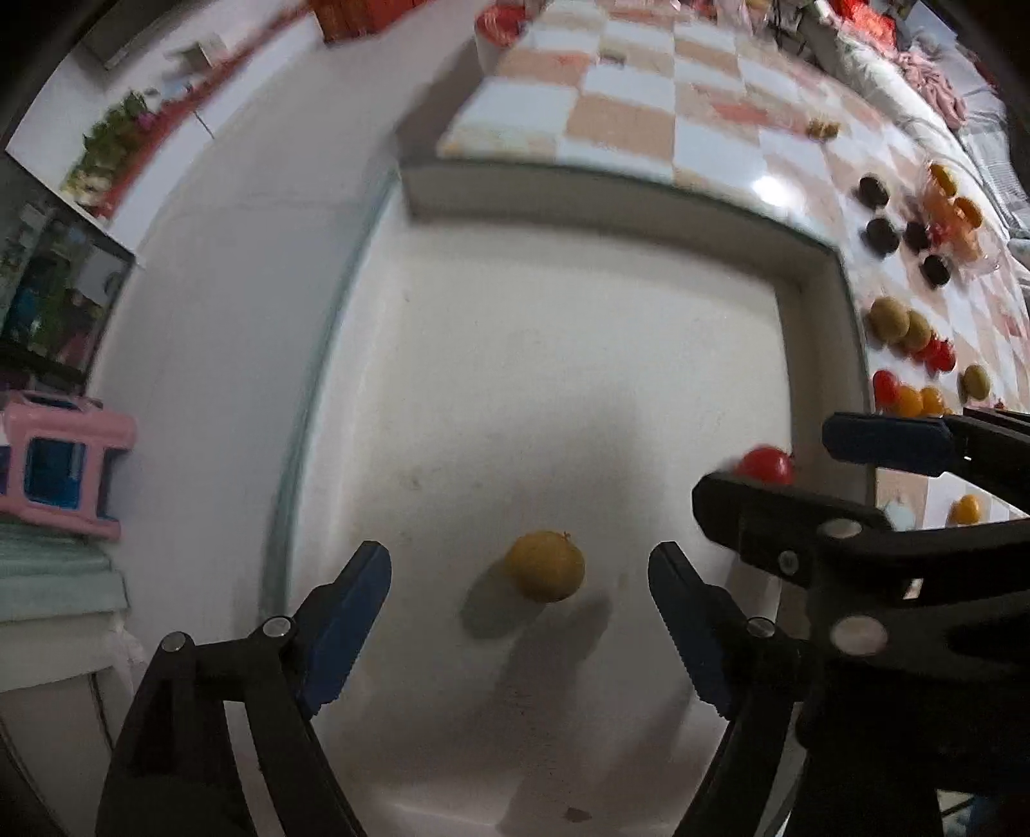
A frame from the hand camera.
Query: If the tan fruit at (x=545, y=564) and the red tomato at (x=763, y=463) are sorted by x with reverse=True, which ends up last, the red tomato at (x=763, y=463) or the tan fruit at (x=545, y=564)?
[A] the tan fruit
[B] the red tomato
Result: A
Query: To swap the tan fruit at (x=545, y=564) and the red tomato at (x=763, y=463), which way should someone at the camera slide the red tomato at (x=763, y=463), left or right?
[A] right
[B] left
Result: B
